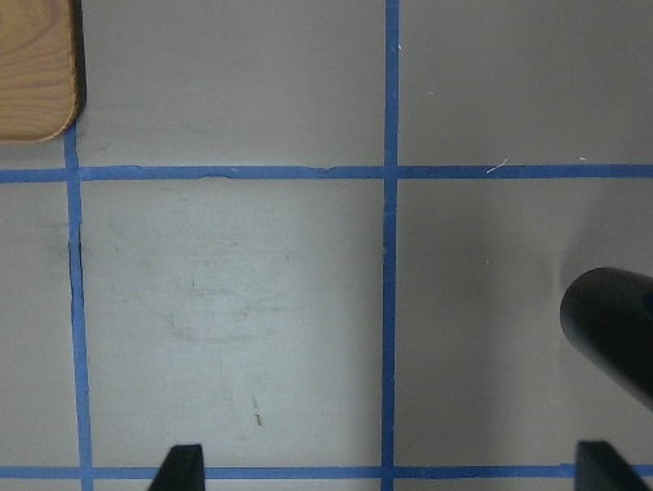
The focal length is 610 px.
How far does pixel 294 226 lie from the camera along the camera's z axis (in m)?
0.47

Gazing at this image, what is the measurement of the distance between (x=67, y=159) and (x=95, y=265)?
0.274 ft

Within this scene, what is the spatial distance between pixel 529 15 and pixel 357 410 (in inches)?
12.95

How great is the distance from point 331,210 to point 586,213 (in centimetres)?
19.6

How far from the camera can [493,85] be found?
45.0 centimetres

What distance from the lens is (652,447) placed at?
0.48 meters

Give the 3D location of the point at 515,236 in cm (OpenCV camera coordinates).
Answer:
(14.6, -0.7, 46.4)

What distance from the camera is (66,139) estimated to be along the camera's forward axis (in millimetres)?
462

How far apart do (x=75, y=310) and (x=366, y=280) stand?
0.23m

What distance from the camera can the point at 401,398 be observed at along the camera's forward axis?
482 mm

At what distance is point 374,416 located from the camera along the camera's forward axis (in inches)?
19.06

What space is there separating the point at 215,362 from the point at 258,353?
0.115ft

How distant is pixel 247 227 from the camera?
46.7 centimetres

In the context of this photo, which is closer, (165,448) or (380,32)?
(380,32)

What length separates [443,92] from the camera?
45.1cm

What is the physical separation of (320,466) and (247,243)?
189 millimetres

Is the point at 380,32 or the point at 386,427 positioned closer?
the point at 380,32

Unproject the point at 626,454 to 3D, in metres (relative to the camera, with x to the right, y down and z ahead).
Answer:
(0.241, 0.168, 0.484)

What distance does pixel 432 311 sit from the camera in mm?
473

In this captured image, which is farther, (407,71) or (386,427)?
(386,427)

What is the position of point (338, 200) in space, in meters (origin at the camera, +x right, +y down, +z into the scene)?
(0.010, -0.035, 0.463)
